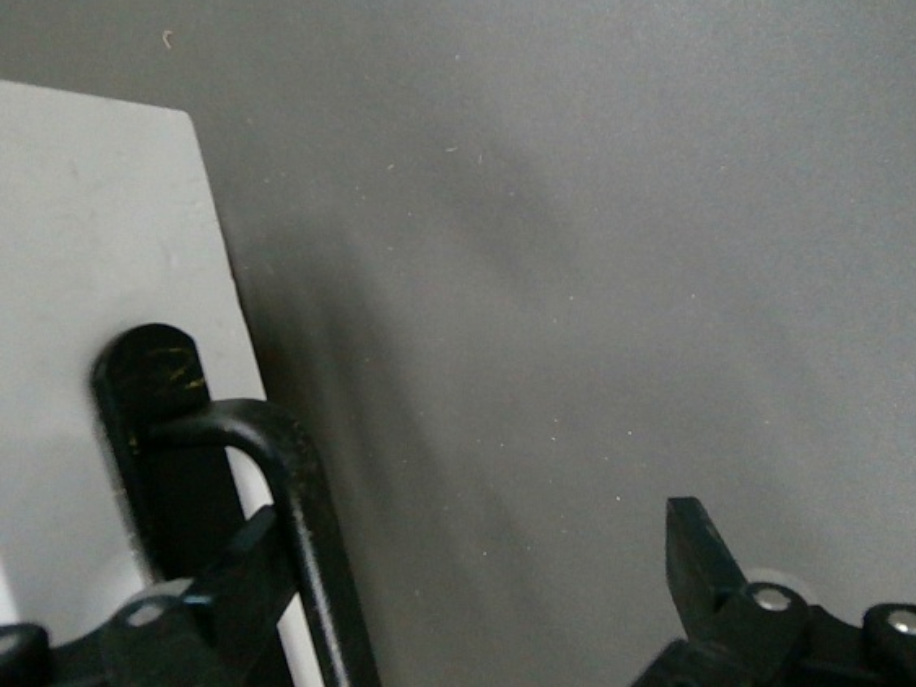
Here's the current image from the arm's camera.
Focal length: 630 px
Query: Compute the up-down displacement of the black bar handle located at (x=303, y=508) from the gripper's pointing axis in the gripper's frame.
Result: It's 0.022 meters up.
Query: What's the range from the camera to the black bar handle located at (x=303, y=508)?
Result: Somewhere near 0.132 meters.
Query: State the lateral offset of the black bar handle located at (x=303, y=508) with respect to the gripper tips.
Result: 0.036 meters to the left to line up with the black bar handle located at (x=303, y=508).
